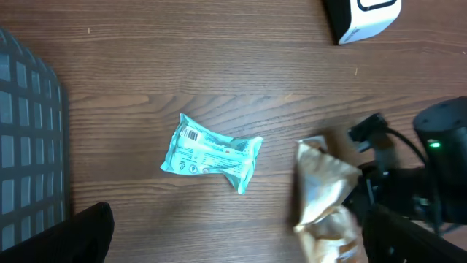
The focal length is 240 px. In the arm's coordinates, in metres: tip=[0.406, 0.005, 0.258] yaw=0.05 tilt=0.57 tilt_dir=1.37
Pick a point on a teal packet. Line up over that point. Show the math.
Teal packet: at (205, 153)
Spot straight below the gripper: (206, 172)
Error right in the image ≈ -0.002 m
Error up in the image ≈ 0.027 m
Image right, in the arm's axes = (cos(yaw), sin(yaw)) = (cos(0.05), sin(0.05)) = (0.999, 0.050)
Image up, in the arm's axes = (-sin(yaw), cos(yaw)) = (-0.050, 0.999)
Move = error right · image right + error up · image up = -0.002 · (0.999, 0.050) + 0.027 · (-0.050, 0.999) = (-0.003, 0.027) m
New position = tip + move = (0.406, 0.005) + (-0.003, 0.027) = (0.403, 0.032) m
Distance to move = √((-0.003)² + 0.027²) = 0.027 m
Lined up to begin with (within 0.02 m)? 0.027 ≥ 0.02, so no
